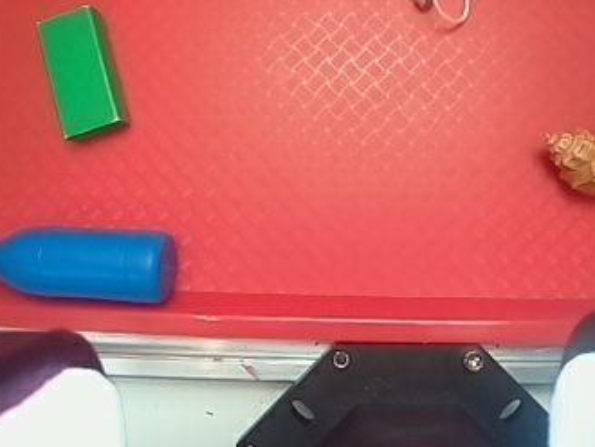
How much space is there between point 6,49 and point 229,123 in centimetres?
12.8

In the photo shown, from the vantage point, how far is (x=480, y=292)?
0.966 feet

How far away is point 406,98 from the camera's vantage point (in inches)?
11.60

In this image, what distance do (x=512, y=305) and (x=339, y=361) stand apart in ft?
0.288

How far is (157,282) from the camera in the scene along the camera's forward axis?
0.284 m

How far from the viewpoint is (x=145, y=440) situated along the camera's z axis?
1.005ft

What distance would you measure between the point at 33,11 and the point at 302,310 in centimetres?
21.1

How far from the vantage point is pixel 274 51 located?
299mm

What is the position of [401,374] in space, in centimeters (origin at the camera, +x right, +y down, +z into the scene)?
(4.8, 7.0, 28.3)

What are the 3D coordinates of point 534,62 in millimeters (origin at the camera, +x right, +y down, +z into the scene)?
(120, -81, 290)

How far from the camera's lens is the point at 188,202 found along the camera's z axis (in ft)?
0.995

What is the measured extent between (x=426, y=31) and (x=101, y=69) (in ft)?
0.544

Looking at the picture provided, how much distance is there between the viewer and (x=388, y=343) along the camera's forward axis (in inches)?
11.21

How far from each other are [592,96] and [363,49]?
119 millimetres

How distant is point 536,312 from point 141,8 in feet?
0.824

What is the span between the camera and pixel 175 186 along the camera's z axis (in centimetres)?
30.4

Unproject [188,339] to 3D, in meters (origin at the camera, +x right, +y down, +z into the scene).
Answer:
(-0.054, 0.058, 0.304)

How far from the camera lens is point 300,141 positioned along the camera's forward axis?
0.980 ft
